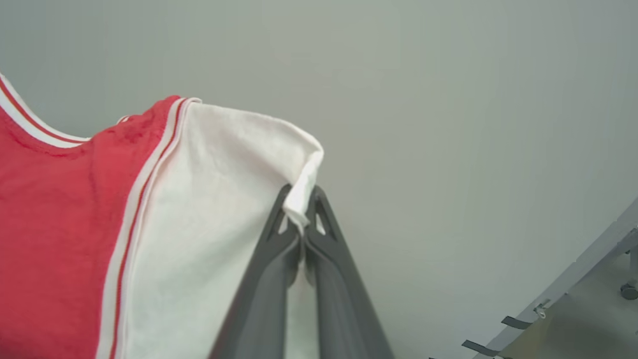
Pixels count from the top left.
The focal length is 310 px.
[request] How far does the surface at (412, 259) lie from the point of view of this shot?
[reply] about 21.4 inches
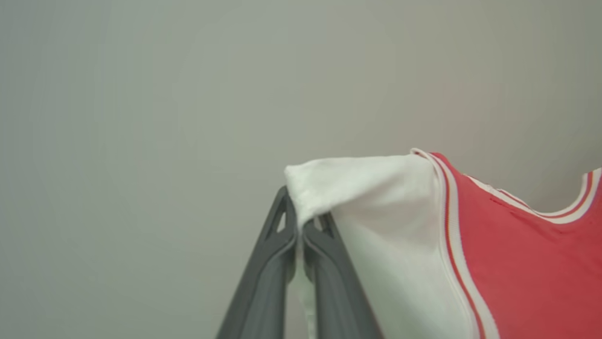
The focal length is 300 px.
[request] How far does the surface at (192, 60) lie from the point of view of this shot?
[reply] about 10.0 inches
